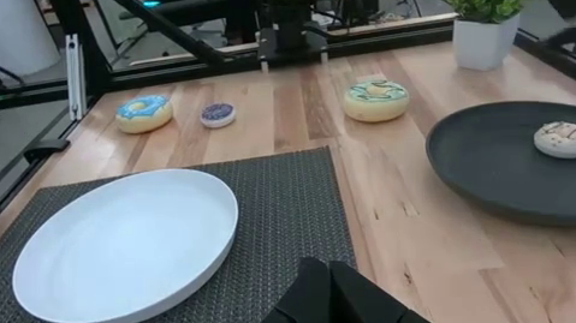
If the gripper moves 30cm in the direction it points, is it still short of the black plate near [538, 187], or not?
no
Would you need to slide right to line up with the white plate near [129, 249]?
no
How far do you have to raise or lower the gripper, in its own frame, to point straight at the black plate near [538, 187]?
down 4.9cm
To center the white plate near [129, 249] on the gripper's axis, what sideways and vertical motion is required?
left 15.8cm / down 10.4cm
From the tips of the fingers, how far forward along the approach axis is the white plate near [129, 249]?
approx. 22.4cm
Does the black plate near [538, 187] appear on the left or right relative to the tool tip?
right
